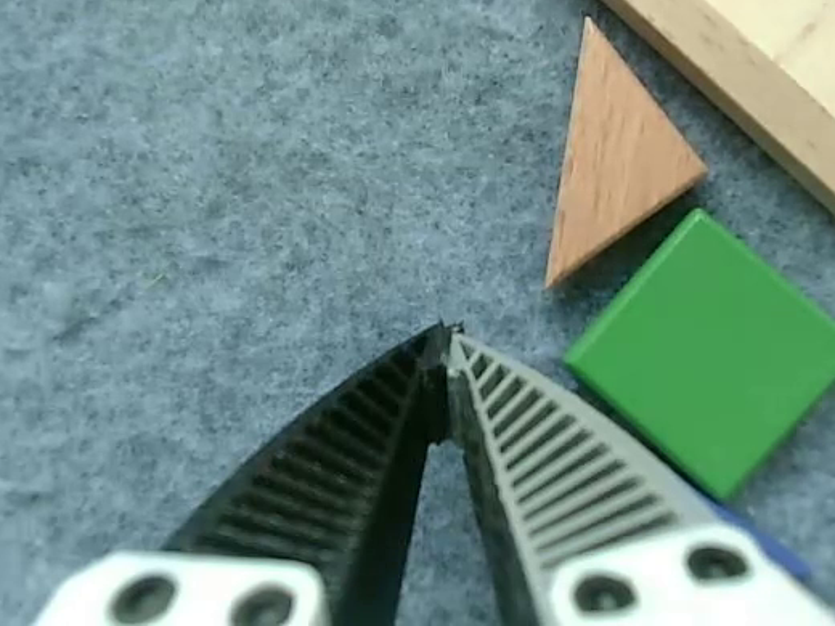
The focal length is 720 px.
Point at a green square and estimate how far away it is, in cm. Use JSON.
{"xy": [713, 345], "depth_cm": 11.5}
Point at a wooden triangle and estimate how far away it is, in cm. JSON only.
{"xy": [617, 153], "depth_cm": 12.0}
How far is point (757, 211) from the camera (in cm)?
12.6
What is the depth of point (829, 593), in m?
0.120
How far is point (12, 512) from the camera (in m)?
0.139
